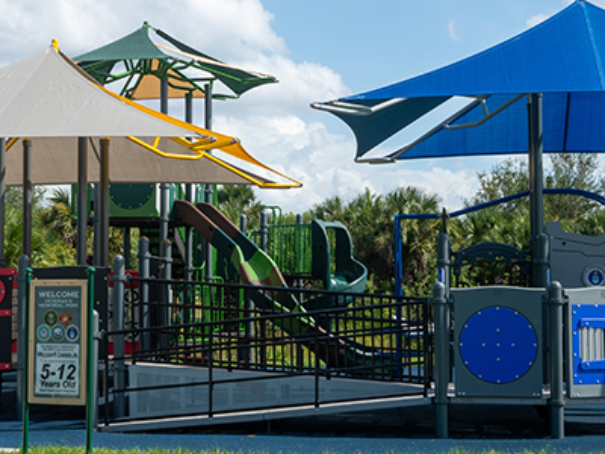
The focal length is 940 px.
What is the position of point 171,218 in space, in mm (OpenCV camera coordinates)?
(-1984, -126, 14290)

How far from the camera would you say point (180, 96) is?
19290mm

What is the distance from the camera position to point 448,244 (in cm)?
1121

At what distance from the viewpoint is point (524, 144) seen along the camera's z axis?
15.7 meters

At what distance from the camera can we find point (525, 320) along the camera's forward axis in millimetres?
8596

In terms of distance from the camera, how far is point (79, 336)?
751cm

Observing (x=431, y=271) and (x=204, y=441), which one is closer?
(x=204, y=441)

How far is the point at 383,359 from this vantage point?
939 cm

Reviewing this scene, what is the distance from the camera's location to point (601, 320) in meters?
8.76

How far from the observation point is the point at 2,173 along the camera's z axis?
1205 cm

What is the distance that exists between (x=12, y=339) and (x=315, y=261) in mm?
4507

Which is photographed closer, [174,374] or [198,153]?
[174,374]

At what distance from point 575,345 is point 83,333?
4.38 m

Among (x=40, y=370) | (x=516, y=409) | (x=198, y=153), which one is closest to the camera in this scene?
(x=40, y=370)

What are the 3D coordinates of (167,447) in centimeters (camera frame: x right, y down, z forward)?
(-115, 187, 803)

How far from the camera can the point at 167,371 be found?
985 centimetres

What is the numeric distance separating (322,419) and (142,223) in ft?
19.4

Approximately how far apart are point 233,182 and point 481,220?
394 inches

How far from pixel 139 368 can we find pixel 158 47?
766cm

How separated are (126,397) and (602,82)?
18.9 ft

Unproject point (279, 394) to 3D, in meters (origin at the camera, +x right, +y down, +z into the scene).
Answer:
(-0.24, 1.69, 9.54)

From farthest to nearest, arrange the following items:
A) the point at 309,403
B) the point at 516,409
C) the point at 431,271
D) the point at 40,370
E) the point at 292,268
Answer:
1. the point at 431,271
2. the point at 292,268
3. the point at 516,409
4. the point at 309,403
5. the point at 40,370

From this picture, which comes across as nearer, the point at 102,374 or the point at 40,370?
the point at 40,370
